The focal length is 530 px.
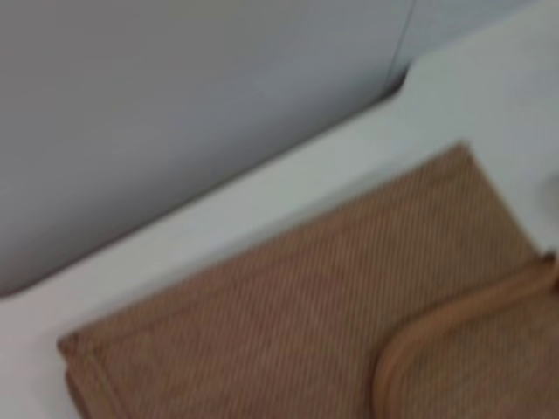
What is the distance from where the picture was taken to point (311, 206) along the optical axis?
0.354 metres

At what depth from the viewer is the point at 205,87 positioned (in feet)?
1.015

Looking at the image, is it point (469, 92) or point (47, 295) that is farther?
point (469, 92)

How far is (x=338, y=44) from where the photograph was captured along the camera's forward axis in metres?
0.366

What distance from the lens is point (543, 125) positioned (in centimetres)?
40.6

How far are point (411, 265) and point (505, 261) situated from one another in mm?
62

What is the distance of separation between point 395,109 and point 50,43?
259 millimetres

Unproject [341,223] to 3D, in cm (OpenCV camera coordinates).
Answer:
(4.5, 0.7, 35.2)

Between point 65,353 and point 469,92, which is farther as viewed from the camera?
point 469,92

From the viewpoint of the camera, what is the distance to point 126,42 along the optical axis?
250 mm

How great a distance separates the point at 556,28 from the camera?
0.482 metres

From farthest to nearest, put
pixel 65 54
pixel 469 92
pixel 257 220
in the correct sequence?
pixel 469 92
pixel 257 220
pixel 65 54

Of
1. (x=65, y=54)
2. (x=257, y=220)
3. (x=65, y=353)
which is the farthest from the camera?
(x=257, y=220)

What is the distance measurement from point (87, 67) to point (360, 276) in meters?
0.196

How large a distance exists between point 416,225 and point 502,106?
136 mm

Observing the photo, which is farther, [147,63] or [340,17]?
[340,17]

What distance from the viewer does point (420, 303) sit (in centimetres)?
32.8

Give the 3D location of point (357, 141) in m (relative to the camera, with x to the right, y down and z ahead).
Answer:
(0.061, -0.051, 0.385)

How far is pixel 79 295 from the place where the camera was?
0.310 metres

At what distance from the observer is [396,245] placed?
1.137ft

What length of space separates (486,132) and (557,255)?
0.103 meters

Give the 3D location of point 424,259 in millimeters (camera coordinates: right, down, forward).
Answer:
(97, 31, 343)

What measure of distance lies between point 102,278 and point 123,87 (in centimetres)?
11.5
